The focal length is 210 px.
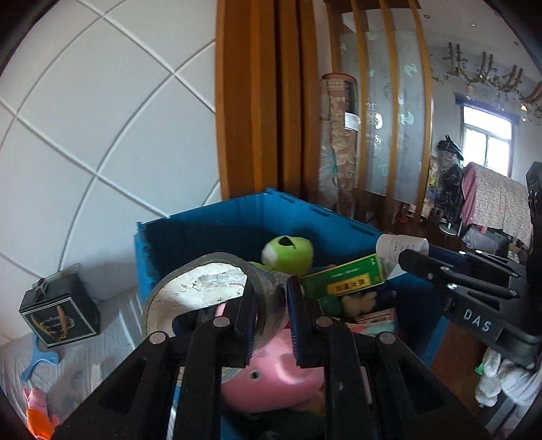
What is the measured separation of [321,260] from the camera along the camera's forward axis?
49.2 cm

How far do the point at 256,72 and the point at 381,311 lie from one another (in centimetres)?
76.8

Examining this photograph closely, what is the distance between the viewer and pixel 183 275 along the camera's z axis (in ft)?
0.43

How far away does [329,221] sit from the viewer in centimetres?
45.3

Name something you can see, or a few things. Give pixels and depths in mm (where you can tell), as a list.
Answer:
- pink pig toy (271, 376): 154 mm
- rolled carpet (342, 135): 972 mm
- blue flat toy (37, 358)
- pink-and-orange pig plush (37, 413)
- open blue crate (210, 230): 551 mm
- dark gift box (61, 308)

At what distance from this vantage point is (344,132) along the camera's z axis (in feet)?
3.17

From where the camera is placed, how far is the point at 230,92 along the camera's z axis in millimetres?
568

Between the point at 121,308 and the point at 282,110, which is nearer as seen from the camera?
the point at 121,308

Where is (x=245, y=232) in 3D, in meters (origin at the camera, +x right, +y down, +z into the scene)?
(-0.072, 0.013, 0.620)

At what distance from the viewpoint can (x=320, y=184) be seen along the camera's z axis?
3.283 ft

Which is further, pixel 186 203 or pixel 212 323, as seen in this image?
pixel 186 203

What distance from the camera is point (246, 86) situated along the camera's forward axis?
592mm

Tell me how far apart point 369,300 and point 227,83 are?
71.0 cm

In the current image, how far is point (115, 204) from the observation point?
20.87 inches

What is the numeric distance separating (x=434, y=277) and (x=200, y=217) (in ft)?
1.68

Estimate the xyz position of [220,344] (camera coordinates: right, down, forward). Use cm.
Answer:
(-1.8, 4.3, 6.8)

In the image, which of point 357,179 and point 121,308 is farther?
point 357,179

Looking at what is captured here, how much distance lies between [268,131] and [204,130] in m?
0.23
